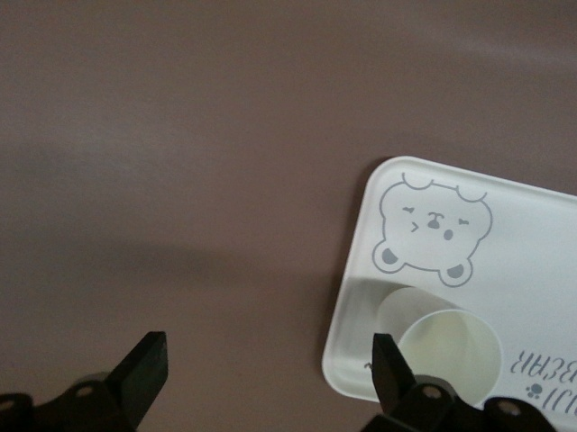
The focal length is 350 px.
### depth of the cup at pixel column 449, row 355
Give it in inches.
11.3 in, roughly.

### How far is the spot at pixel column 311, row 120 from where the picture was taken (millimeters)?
300 mm from the camera.

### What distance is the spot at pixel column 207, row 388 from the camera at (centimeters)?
32.6 cm or so.

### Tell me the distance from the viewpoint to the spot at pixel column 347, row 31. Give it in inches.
Around 11.5 in.

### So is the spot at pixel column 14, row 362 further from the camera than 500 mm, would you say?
No.

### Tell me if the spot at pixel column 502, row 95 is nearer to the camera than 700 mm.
Yes.

